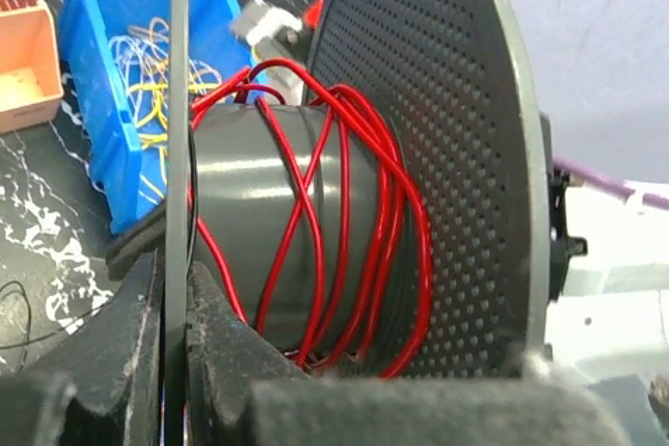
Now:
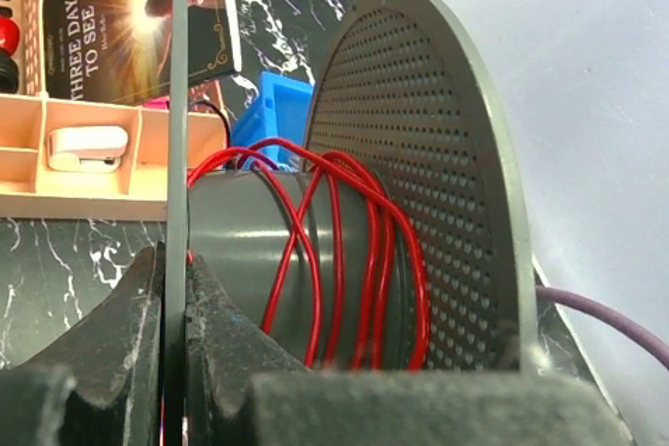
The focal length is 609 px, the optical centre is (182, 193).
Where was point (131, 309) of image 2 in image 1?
on the gripper
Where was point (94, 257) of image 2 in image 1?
out of view
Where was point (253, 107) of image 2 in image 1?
out of view
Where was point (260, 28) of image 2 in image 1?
out of view
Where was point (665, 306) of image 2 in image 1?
hidden
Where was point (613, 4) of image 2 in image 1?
out of view
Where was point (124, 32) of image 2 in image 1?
out of view
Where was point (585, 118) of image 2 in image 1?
out of view
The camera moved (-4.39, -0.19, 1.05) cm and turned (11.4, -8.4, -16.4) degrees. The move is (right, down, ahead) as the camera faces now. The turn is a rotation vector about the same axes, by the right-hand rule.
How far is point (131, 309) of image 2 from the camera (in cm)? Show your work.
Match in image 1: it moves with the camera, so can't triangulate
Estimated depth ≈ 10.4 cm
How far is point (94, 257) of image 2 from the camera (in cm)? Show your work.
Match in image 1: out of view, so can't triangulate
Estimated depth ≈ 53.1 cm
